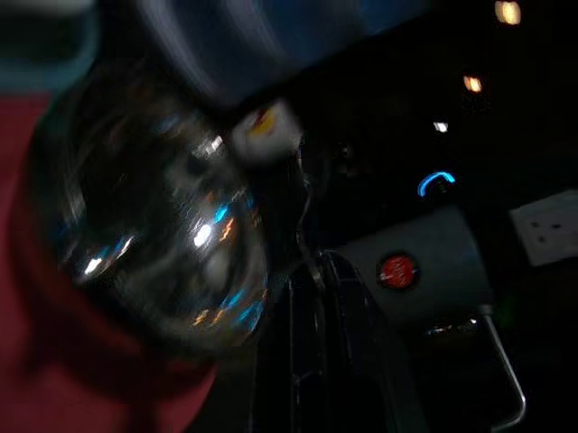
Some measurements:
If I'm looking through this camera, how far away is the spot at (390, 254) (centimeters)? roughly 43.9 cm
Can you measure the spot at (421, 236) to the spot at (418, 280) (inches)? roughly 2.1 in
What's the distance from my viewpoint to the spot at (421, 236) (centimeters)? roughly 43.9 cm
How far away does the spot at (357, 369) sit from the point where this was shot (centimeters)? roughly 6.5 cm
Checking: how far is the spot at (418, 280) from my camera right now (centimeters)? roughly 42.0 cm
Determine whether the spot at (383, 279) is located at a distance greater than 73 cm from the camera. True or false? false
